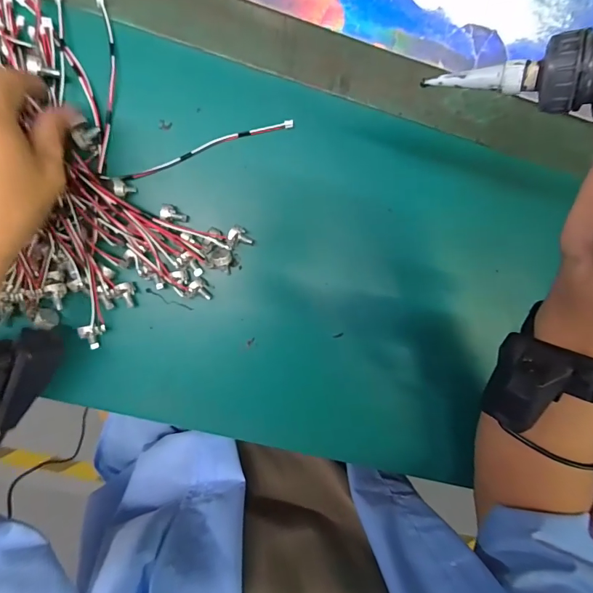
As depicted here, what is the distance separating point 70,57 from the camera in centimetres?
31.0

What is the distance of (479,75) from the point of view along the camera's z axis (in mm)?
185

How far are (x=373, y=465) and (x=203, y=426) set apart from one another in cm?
16.5

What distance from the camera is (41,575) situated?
256 mm

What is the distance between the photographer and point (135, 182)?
1.077 ft

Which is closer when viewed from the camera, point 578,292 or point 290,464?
point 578,292

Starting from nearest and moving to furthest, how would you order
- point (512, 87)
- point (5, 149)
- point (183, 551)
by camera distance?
point (512, 87) < point (5, 149) < point (183, 551)

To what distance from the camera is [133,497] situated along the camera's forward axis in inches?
15.01

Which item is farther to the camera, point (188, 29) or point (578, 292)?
point (188, 29)

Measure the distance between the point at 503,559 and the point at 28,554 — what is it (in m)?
0.324

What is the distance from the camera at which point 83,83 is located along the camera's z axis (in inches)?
12.29

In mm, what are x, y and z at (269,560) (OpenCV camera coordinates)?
(-19, 193, 297)

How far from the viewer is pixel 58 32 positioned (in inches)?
12.12

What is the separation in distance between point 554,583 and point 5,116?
423 mm

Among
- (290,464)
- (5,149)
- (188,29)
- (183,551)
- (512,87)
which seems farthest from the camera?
(290,464)

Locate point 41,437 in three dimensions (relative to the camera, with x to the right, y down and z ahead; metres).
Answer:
(-0.678, 0.375, 1.081)

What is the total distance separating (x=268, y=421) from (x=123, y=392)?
0.430ft

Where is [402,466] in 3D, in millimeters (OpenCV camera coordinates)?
(101, 161, 386)

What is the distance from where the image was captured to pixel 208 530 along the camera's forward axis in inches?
12.45

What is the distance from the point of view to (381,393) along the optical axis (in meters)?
0.390

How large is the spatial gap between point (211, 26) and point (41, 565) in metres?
0.410

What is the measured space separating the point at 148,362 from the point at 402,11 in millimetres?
367

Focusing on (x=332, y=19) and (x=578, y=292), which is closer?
(x=578, y=292)
